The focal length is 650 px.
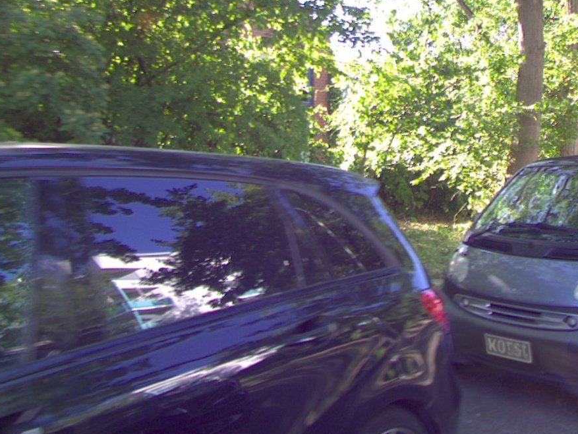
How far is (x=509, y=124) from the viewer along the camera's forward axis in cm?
1123

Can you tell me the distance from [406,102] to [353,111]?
80cm

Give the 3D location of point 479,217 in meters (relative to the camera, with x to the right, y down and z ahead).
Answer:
(1.41, 0.00, 4.83)

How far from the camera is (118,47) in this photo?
276 inches

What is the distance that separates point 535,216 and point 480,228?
400 mm

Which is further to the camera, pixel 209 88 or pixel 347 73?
pixel 347 73

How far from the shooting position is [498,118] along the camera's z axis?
9838 mm

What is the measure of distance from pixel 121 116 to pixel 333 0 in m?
2.50

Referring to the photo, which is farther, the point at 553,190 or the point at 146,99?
the point at 146,99

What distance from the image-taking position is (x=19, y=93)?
14.3ft

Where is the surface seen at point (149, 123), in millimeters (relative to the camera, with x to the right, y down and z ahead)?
(-1483, -960, 6952)

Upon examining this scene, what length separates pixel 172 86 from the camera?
23.5 ft

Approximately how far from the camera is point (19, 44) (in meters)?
4.36

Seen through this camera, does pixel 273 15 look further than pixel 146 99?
No

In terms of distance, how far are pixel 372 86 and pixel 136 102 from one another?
317cm

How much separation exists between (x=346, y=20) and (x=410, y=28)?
2593 cm

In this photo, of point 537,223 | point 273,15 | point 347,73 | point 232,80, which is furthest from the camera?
point 347,73

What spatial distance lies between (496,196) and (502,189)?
116 millimetres

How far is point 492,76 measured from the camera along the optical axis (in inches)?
409

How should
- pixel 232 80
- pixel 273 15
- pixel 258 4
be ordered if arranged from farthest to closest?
pixel 232 80, pixel 258 4, pixel 273 15

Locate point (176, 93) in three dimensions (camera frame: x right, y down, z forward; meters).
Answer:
(-1.24, -1.30, 7.14)

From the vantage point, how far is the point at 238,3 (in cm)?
762

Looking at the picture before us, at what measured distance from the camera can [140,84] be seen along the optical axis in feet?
25.1
